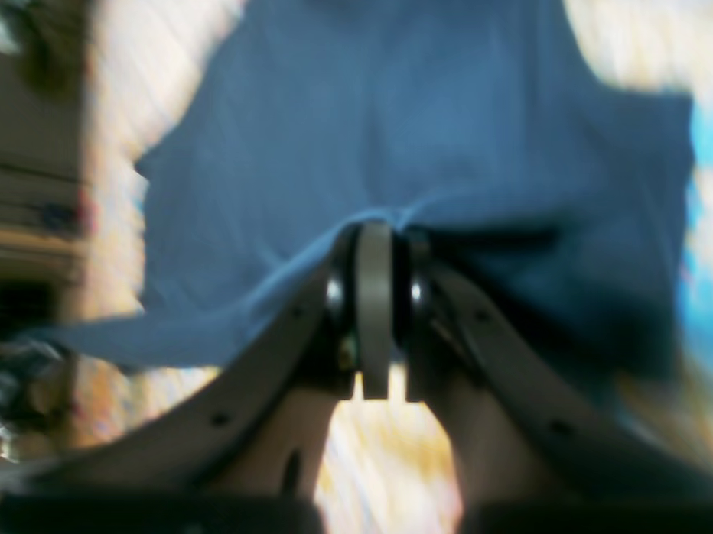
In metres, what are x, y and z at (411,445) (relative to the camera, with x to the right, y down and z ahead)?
(0.031, 0.100, 0.232)

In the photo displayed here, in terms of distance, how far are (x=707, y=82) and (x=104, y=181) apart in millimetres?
914

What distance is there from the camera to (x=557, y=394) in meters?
0.061

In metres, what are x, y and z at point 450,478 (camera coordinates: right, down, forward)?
(0.048, 0.108, 0.210)

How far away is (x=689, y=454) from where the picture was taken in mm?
136

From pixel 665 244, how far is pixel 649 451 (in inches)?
4.40

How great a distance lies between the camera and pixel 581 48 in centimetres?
17.1

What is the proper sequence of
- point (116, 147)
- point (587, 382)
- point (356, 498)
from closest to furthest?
point (587, 382), point (356, 498), point (116, 147)

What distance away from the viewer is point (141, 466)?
53mm

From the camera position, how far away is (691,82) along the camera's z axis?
0.480 ft

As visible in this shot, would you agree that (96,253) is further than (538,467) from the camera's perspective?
Yes

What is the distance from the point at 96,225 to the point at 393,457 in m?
0.815

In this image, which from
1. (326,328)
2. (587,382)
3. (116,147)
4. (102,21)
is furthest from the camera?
(102,21)

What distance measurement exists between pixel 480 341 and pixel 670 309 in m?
0.104

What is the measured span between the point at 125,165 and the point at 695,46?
2.533 feet

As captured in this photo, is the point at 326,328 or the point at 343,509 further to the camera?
the point at 343,509

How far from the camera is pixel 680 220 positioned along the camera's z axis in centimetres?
13.6

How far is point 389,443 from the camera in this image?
24.5 centimetres

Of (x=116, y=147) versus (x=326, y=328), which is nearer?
(x=326, y=328)

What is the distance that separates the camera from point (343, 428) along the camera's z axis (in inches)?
10.83

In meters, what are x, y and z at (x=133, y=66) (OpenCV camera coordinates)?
(-0.375, -0.340, 0.739)

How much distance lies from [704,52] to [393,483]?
0.248 meters

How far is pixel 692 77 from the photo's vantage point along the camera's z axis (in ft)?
0.479
